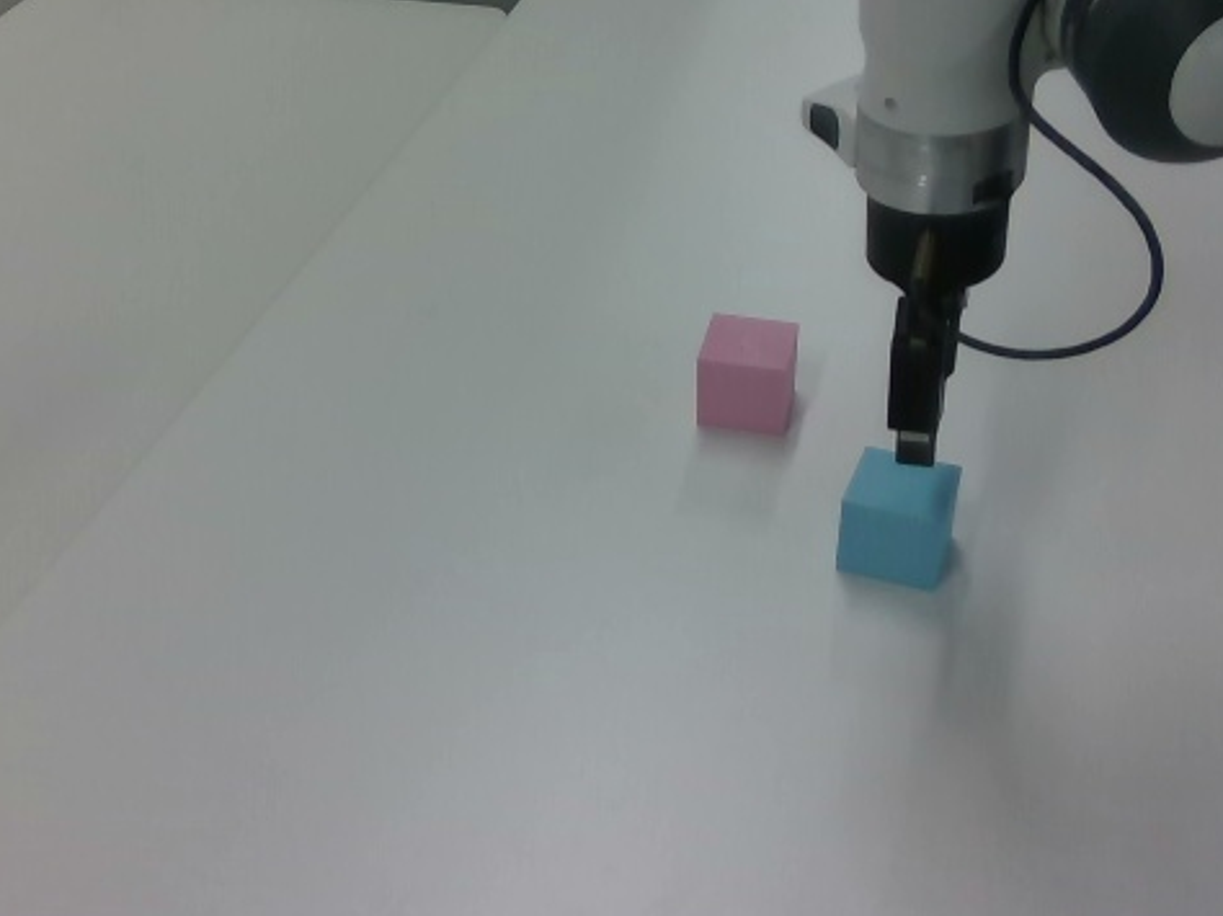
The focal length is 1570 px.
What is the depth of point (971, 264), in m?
0.842
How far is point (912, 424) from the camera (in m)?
0.867
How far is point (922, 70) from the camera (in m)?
0.770
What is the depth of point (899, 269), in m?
0.854
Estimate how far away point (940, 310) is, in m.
0.859
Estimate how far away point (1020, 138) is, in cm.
80.2
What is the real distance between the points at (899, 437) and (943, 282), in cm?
10.5
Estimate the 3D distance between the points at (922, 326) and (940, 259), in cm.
4.0
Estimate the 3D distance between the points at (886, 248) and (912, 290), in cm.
2.7
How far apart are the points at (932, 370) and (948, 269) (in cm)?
5.4
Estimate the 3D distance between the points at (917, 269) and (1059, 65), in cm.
12.6
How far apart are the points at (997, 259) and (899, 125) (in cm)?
10.8
